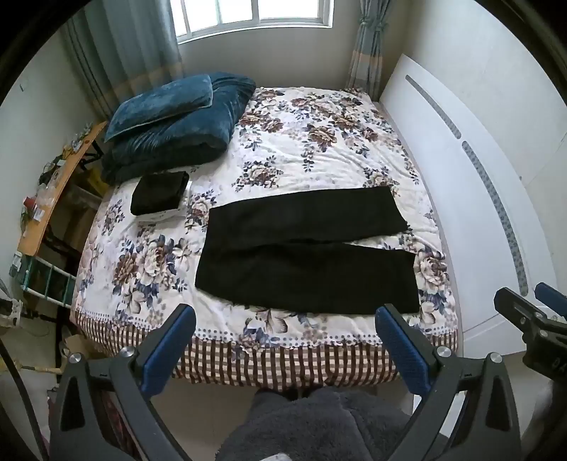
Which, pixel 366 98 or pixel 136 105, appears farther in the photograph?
pixel 366 98

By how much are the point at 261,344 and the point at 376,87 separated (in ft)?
5.954

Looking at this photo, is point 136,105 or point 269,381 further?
point 136,105

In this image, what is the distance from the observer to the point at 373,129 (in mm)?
1070

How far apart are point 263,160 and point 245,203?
0.253 meters

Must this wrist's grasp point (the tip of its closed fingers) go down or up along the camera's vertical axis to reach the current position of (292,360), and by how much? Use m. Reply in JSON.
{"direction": "down", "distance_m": 0.338}

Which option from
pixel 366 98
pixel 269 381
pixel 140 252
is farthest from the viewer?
pixel 366 98

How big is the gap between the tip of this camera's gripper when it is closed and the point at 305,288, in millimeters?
587

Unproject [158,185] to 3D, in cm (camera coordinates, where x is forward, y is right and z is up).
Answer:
(80.3, -53.7, 22.8)

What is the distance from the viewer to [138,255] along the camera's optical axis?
2.522ft

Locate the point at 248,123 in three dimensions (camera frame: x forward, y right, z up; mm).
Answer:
(1080, -197, 638)

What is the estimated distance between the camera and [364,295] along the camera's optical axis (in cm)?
68.3

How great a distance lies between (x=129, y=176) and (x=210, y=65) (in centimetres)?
107.4

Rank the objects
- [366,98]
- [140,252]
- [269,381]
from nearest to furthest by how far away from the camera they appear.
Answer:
[269,381] → [140,252] → [366,98]

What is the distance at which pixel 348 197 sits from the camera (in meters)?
0.846

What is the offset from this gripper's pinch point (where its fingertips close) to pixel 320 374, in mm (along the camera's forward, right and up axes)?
(438, 113, -378)

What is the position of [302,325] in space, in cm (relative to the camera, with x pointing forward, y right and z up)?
(65.1, 6.0, -27.1)

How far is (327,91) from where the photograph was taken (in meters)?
1.262

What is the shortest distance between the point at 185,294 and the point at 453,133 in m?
1.339

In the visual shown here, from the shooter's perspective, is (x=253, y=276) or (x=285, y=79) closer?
(x=253, y=276)

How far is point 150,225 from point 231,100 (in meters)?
0.801

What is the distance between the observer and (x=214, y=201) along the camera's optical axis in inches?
33.83

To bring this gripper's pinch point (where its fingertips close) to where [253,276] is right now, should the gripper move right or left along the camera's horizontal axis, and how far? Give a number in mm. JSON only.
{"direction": "left", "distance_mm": 102}

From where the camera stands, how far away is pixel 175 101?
34.69 inches

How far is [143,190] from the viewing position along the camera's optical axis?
796 mm

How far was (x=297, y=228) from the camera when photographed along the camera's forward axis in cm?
77.8

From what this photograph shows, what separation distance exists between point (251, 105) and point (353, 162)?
747mm
